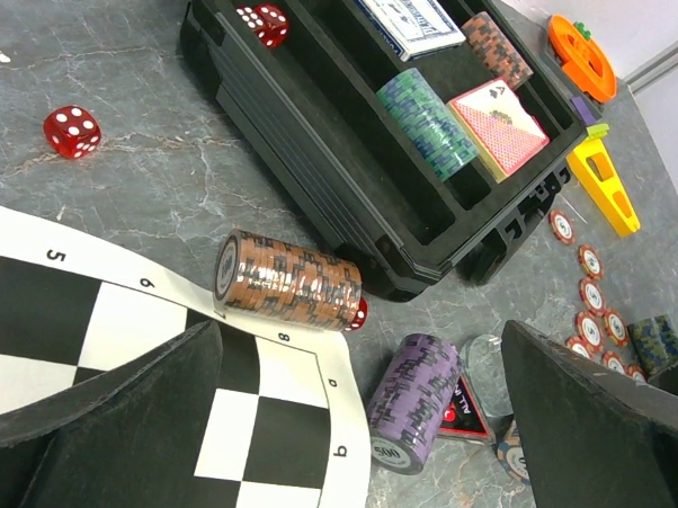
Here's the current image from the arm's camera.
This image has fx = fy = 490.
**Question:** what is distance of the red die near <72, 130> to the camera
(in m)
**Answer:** 0.220

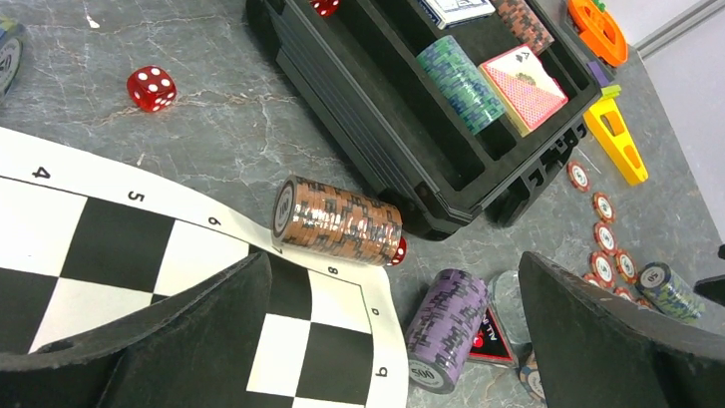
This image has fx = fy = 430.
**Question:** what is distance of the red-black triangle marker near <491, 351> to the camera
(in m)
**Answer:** 0.306

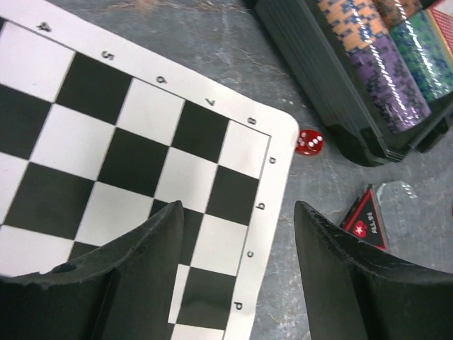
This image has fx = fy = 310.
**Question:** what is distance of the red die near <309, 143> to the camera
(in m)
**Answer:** 0.246

